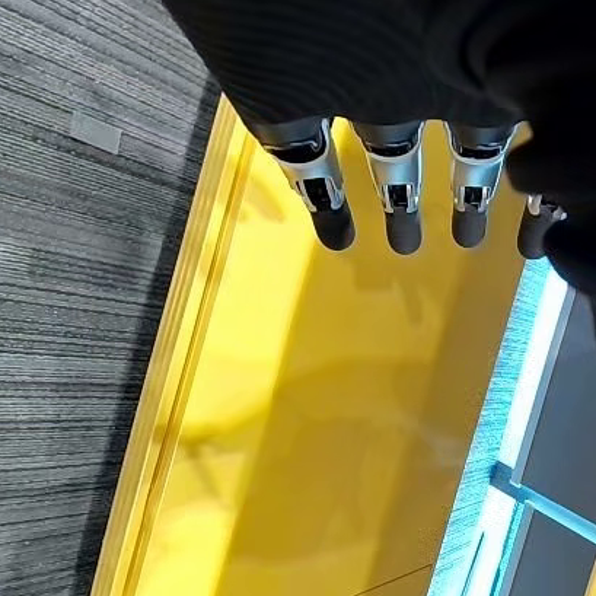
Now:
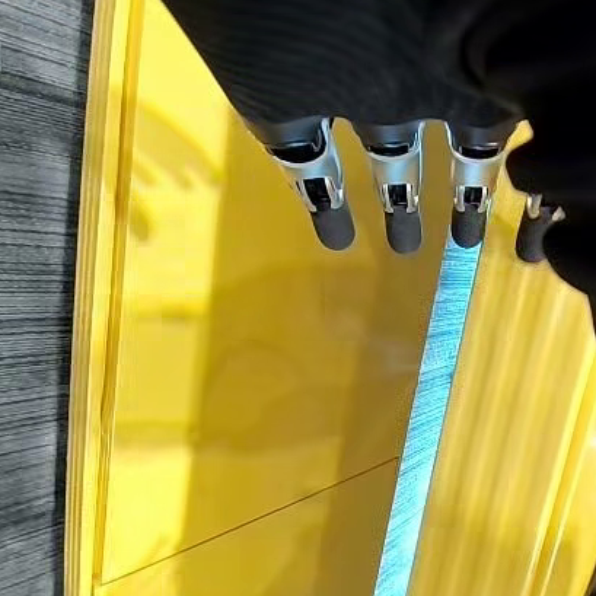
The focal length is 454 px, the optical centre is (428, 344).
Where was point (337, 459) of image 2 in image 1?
[371, 561]
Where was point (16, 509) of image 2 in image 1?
[37, 580]
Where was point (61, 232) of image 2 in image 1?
[142, 302]
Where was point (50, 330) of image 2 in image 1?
[111, 396]
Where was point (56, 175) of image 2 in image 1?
[147, 250]
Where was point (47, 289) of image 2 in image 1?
[117, 355]
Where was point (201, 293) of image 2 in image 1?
[269, 379]
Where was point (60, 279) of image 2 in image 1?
[131, 346]
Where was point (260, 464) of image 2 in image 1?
[294, 562]
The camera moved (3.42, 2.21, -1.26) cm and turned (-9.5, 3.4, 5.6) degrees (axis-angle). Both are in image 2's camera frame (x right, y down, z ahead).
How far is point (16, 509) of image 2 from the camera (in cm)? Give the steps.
In image 1: (37, 580)
Lens distortion: small
Without the rotation = (37, 580) rotated by (9.5, -3.4, -5.6) degrees = (42, 537)
Shift in y = 537 - 509 = 28 px
Pixels from centre = 537 - 344 = 193 px
Depth = (focal length · move down - pixels from centre · move ahead) / shift = (454 · 2.21 - 193 · (-1.26)) / 28 = (1003.34 - (-243.18)) / 28 = 1246.52 / 28 = 44.5 cm
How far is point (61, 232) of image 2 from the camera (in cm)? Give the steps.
In image 1: (142, 302)
Lens distortion: small
Without the rotation = (142, 302) rotated by (9.5, -3.4, -5.6) degrees = (88, 253)
Shift in x = 88 - 61 = 27 px
Pixels from centre = 88 - 428 = -340 px
Depth = (focal length · move right - pixels from centre · move ahead) / shift = (454 · 3.42 - (-340) · (-1.26)) / 27 = (1552.68 - 428.4) / 27 = 1124.28 / 27 = 41.6 cm
